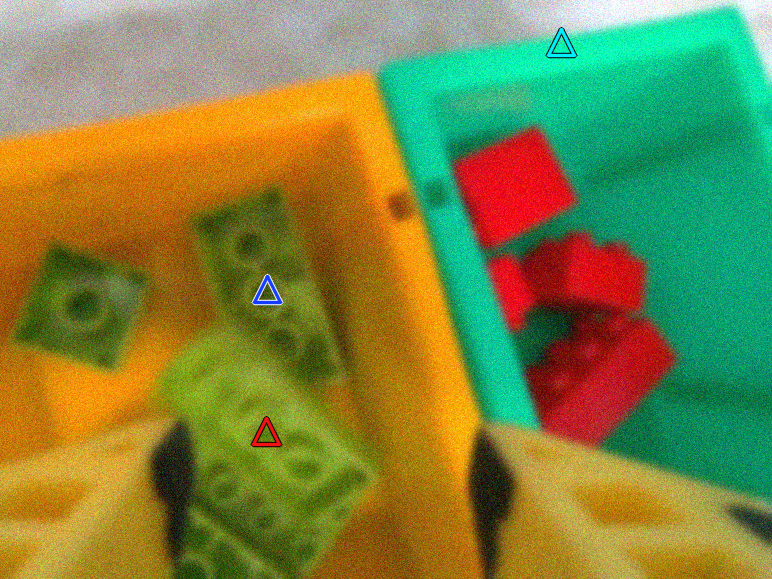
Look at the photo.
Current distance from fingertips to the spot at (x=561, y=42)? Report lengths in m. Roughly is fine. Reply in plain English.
The gap between the jaw tips and the spot at (x=561, y=42) is about 0.12m.
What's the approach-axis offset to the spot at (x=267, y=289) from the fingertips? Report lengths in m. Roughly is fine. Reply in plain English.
Projected onto the approach axis, the distance from the fingertips to the spot at (x=267, y=289) comes to 0.08m.
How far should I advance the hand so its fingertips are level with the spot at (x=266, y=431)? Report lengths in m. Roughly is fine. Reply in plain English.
The along-axis distance from the fingertips to the spot at (x=266, y=431) works out to 0.05m.
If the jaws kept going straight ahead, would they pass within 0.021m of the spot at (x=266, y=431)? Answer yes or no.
no
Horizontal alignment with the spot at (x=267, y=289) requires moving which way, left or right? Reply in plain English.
Compared with the jaws, the spot at (x=267, y=289) is off to the left.
